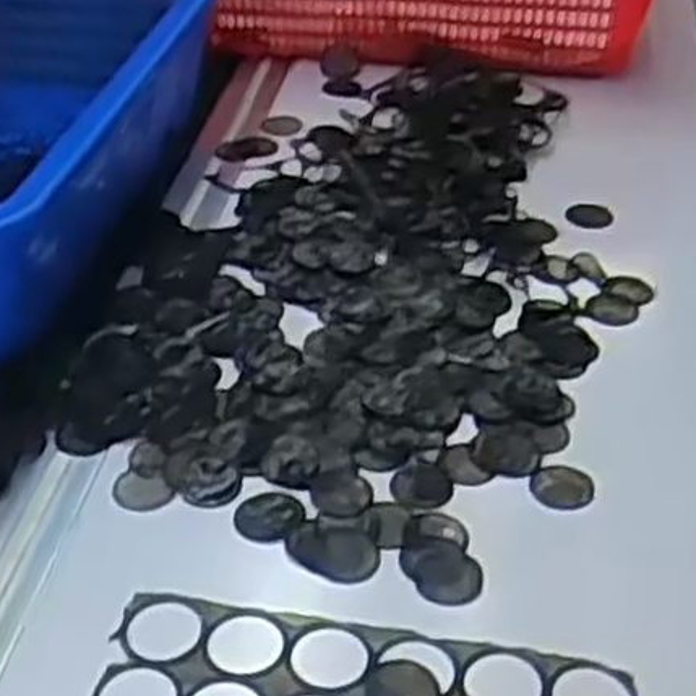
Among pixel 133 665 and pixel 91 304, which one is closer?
pixel 133 665

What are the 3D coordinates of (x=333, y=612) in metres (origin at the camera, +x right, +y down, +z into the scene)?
(-0.006, 0.105, 0.497)

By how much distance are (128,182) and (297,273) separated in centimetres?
13.6

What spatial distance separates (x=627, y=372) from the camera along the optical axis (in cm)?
62.3

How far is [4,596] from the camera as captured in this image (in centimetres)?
50.0

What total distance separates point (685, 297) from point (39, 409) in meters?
0.343

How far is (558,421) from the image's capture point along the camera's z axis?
0.593m

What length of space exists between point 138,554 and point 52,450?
0.081 m

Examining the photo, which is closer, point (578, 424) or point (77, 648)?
point (77, 648)

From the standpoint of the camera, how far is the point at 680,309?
0.665 metres

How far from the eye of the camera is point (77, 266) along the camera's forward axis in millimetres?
672

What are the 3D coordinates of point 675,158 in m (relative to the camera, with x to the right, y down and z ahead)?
(0.213, -0.124, 0.816)

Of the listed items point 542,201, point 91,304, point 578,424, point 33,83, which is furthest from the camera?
point 33,83

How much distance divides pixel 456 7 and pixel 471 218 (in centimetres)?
20.7

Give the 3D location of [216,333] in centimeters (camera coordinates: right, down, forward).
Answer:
(-6.8, -0.8, 64.1)

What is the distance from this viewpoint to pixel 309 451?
1.856 feet

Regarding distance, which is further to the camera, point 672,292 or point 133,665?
point 672,292

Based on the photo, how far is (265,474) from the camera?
0.558m

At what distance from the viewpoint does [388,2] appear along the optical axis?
2.833 ft

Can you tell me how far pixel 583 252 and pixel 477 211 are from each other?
0.224 feet

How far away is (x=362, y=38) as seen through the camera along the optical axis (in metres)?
0.889

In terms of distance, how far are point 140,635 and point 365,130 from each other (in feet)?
1.385

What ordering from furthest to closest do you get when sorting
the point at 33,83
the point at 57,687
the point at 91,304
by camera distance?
the point at 33,83 → the point at 91,304 → the point at 57,687
